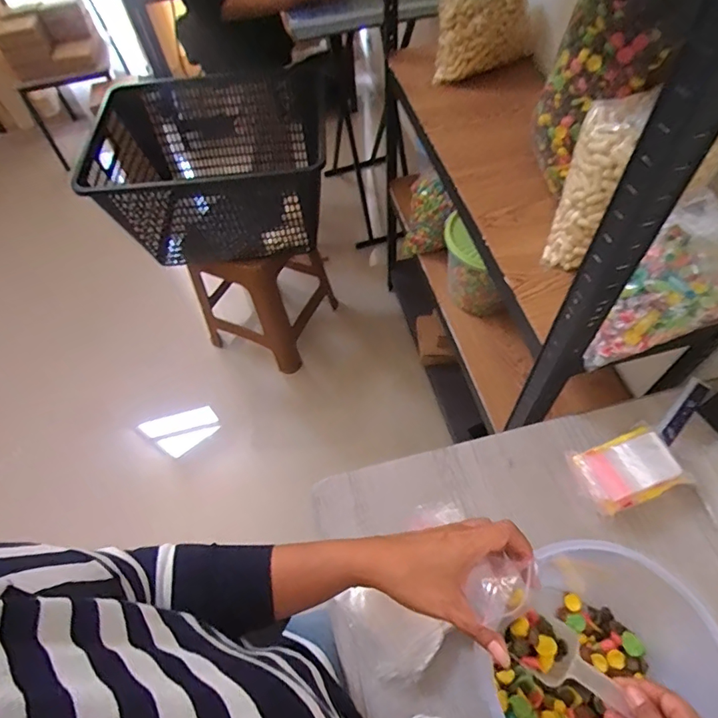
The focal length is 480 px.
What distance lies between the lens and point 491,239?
79.5 cm

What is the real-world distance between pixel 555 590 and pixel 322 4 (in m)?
1.455

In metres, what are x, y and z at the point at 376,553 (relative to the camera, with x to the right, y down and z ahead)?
(0.015, 0.161, 0.395)

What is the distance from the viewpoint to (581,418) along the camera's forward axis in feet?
2.334

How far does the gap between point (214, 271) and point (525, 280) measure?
3.101 feet

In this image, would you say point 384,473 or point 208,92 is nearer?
point 384,473

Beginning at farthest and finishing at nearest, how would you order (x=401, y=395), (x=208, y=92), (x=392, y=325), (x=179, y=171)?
(x=401, y=395)
(x=392, y=325)
(x=179, y=171)
(x=208, y=92)

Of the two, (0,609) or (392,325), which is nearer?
(0,609)

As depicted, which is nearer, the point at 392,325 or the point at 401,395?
the point at 392,325

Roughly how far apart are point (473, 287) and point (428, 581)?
0.799 metres

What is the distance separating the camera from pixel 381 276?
233.5 cm

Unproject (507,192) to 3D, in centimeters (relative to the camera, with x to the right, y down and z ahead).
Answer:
(26.9, -30.1, 86.0)

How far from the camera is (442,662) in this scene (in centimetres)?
57.2

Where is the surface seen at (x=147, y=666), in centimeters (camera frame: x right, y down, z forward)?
(-10.3, 15.0, 23.3)

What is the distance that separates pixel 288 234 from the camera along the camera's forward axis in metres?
1.233

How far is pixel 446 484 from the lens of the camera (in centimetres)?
68.1

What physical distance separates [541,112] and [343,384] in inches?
55.37

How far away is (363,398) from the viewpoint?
6.721 ft

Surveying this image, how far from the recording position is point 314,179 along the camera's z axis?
3.628 feet

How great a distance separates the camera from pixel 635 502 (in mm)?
630

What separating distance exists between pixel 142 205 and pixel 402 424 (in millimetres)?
1327

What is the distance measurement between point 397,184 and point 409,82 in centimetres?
37.7

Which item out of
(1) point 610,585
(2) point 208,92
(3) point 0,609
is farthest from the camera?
(2) point 208,92
